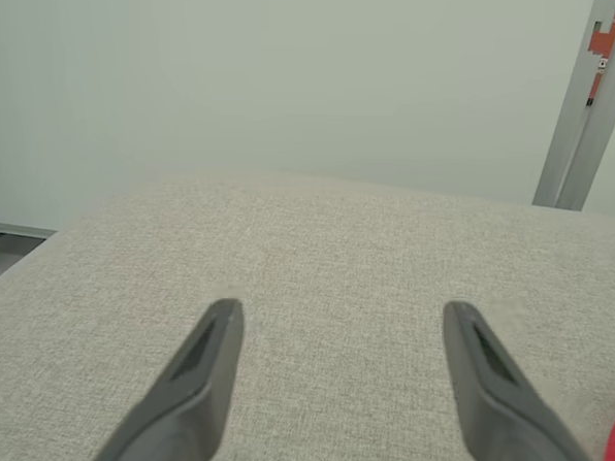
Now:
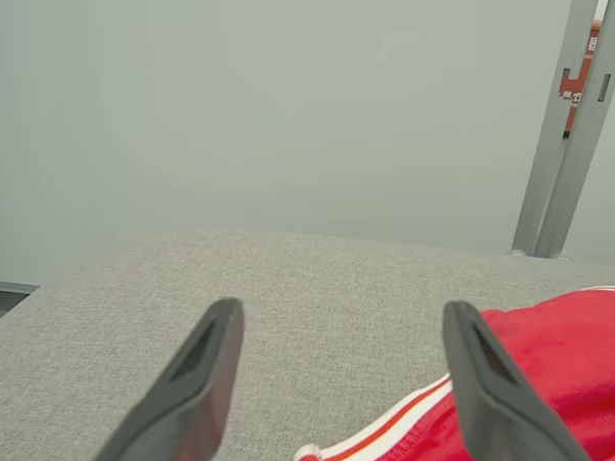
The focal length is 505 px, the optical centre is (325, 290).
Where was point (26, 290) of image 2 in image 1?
[45, 235]
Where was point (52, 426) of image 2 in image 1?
[96, 337]
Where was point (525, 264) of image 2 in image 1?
[549, 213]
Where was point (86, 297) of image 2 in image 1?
[120, 228]
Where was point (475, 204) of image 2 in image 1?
[497, 161]
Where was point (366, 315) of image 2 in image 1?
[393, 251]
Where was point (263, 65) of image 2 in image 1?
[290, 11]
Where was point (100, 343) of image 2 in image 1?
[137, 268]
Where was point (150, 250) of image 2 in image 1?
[179, 187]
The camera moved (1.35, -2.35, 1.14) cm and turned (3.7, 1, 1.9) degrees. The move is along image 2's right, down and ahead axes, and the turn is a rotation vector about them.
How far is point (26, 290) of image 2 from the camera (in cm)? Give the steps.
In image 1: (45, 235)
Lens distortion: small
Corrected for the turn = (45, 235) rotated by (-3.7, -1, -1.9) degrees = (33, 277)
Disparity in y = 277 - 290 = -13 px
Pixels from centre = 277 - 290 = -13 px
Depth = (focal length * move down - pixels from centre * move ahead) / disparity = (505 * (-2.35) - (-13) * 1.14) / (-13) = (-1186.75 - (-14.82)) / (-13) = -1171.93 / (-13) = 90.1 cm
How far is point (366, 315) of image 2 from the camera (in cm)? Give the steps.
In image 1: (393, 251)
Lens distortion: small
Corrected for the turn = (393, 251) rotated by (-3.7, -1, -1.9) degrees = (383, 282)
Disparity in y = 282 - 315 = -33 px
Pixels from centre = 282 - 290 = -8 px
Depth = (focal length * move down - pixels from centre * move ahead) / disparity = (505 * (-2.35) - (-8) * 1.14) / (-33) = (-1186.75 - (-9.12)) / (-33) = -1177.63 / (-33) = 35.7 cm
